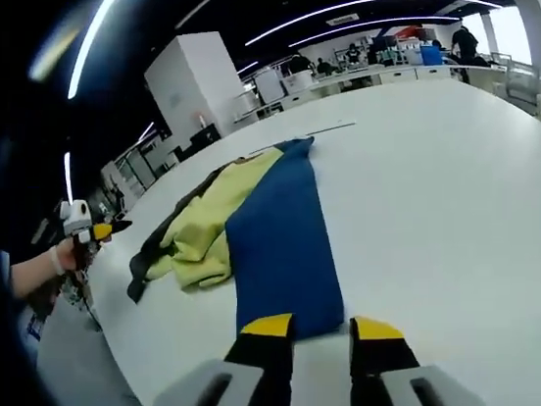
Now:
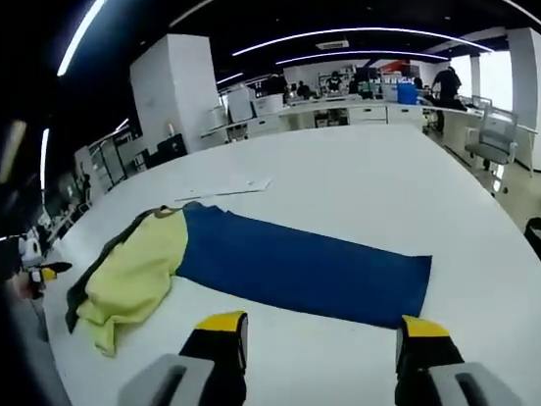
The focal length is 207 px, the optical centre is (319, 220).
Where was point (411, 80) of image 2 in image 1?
[429, 44]
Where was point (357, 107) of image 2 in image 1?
[386, 72]
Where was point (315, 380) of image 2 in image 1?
[495, 210]
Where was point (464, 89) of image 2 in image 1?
[481, 47]
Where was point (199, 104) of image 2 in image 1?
[225, 93]
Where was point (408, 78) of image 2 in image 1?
[425, 42]
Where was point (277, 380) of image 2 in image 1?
[470, 217]
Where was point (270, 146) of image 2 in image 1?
[328, 104]
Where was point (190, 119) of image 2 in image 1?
[220, 107]
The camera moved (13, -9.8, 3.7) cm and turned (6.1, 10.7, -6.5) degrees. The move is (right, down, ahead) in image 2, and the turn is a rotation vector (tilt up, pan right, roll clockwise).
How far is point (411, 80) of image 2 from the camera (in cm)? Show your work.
Same point in image 1: (429, 44)
Lens distortion: too large to triangulate
Depth by eye ~ 366.6 cm
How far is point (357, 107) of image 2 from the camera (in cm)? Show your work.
Same point in image 1: (386, 72)
Lens distortion: too large to triangulate
Depth by eye ~ 187.4 cm
